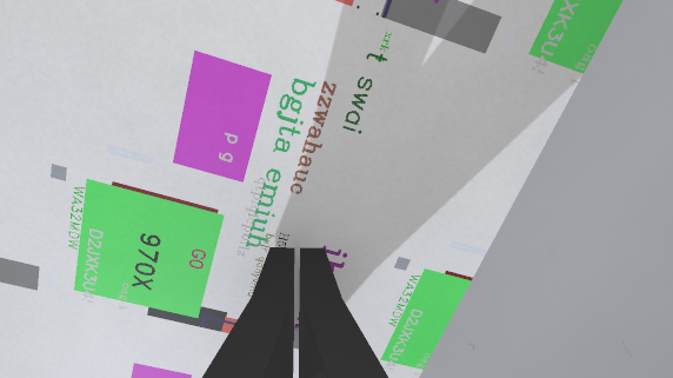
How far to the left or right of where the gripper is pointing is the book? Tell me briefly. Looks like 15 mm left.
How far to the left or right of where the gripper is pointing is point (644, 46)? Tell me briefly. Looks like 76 mm right.
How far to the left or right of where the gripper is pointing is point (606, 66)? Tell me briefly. Looks like 69 mm right.
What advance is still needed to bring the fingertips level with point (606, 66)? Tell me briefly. About 25 mm, forward only.
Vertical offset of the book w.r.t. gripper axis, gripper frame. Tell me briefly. You need 36 mm up.
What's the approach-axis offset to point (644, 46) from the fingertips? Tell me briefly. About 26 mm.
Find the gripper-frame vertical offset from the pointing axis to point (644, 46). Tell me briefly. 48 mm up relative to the gripper axis.
